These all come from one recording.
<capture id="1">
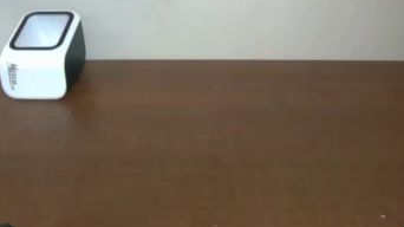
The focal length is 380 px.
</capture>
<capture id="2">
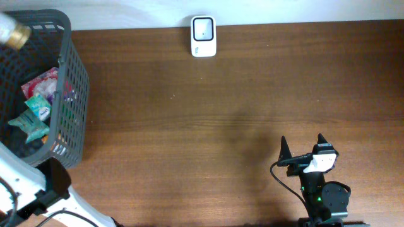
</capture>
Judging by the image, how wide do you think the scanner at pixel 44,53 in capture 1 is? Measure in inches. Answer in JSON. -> {"estimate_in": 4.7}
